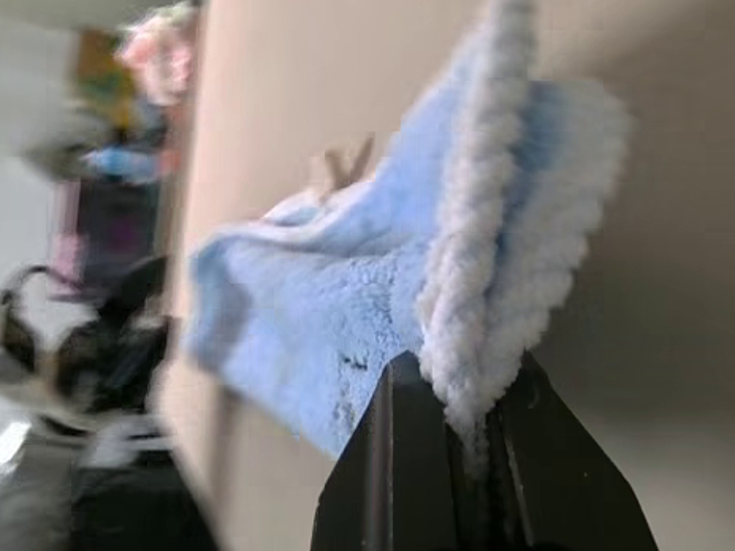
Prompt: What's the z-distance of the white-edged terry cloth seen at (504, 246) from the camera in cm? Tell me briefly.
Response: 7.4cm from the camera.

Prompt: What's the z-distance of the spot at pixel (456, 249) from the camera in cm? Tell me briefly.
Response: 7.3cm from the camera.

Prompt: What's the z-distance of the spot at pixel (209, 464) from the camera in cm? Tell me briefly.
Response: 48.9cm from the camera.

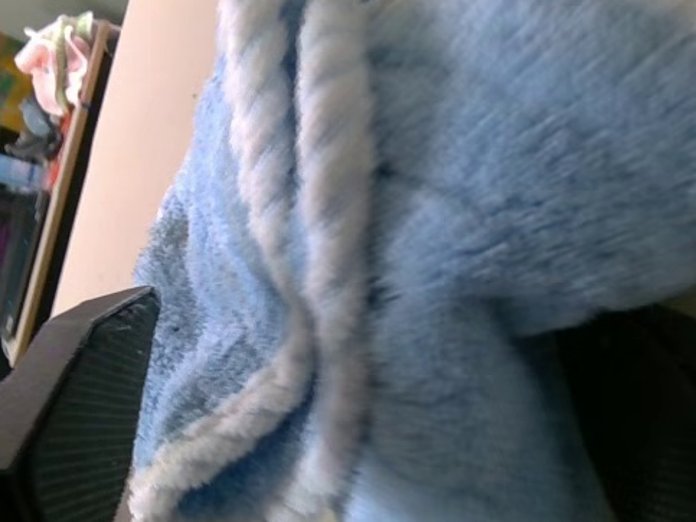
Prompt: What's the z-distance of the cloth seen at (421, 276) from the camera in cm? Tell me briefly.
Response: 6.4cm from the camera.

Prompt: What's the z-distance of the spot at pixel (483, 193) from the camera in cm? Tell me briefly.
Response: 6.3cm from the camera.

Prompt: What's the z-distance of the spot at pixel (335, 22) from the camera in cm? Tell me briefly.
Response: 7.0cm from the camera.

